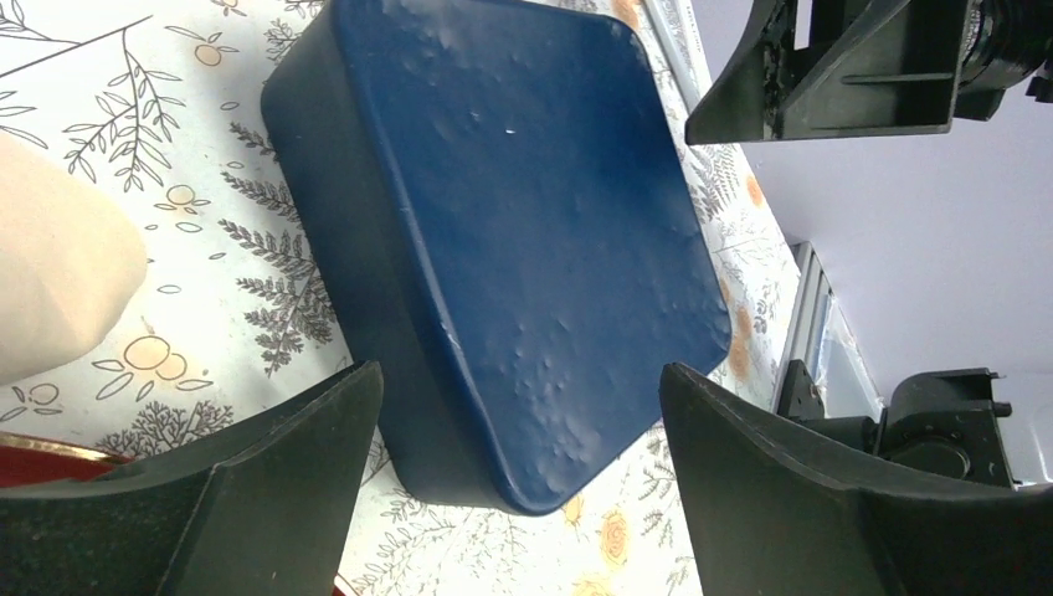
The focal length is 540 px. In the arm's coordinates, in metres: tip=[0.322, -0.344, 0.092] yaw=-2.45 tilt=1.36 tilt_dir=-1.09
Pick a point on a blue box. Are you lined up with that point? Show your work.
Blue box: pixel (466, 114)
Spot straight below the gripper: (469, 385)
Offset right in the image ≈ -0.014 m
Offset up in the image ≈ 0.091 m
Image right, in the arm's axes = (cos(yaw), sin(yaw)) = (cos(-2.45), sin(-2.45)) = (-0.770, -0.638)
Image up, in the arm's axes = (-sin(yaw), cos(yaw)) = (0.638, -0.770)
Move = offset right * image right + offset up * image up = -0.014 * (-0.770, -0.638) + 0.091 * (0.638, -0.770) = (0.069, -0.061) m
Target = tip + move = (0.322, -0.344) + (0.069, -0.061) = (0.391, -0.405) m
Length of the move = sqrt(0.069^2 + (-0.061)^2) = 0.092 m
Lined up (within 0.02 m)? 0.092 >= 0.02, so no
